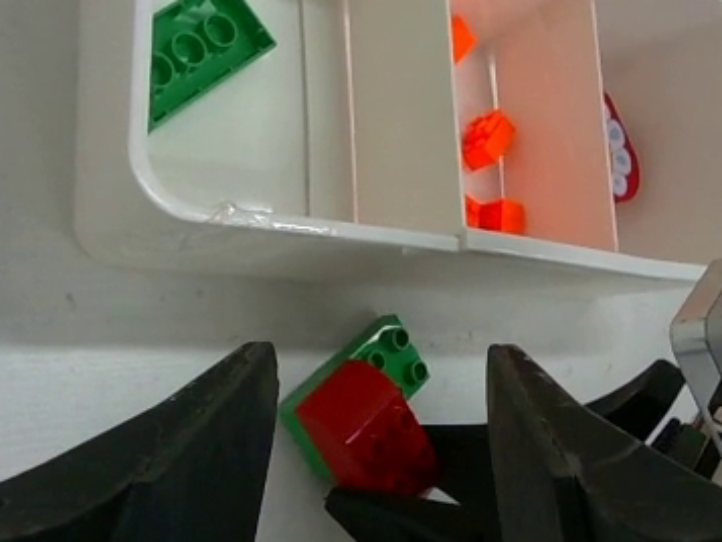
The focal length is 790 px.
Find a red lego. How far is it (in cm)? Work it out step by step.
Pixel: (358, 419)
Edge pixels: (326, 462), (411, 411)
Size in pixels = sqrt((411 - 326)^2 + (462 - 411)^2) = 99 px
Real size ≈ 3.5 cm
Distance from the camera = focal length * real size / size in pixels = 790 * 3.5 / 99 = 27.9 cm
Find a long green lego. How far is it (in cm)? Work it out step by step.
Pixel: (209, 35)
Edge pixels: (162, 11), (213, 86)
Size in pixels = sqrt((213 - 162)^2 + (86 - 11)^2) = 91 px
Real size ≈ 3.1 cm
Distance from the camera = focal length * real size / size in pixels = 790 * 3.1 / 91 = 26.9 cm
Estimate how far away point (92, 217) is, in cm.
22.8
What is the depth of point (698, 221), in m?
0.386
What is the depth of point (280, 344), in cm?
29.5
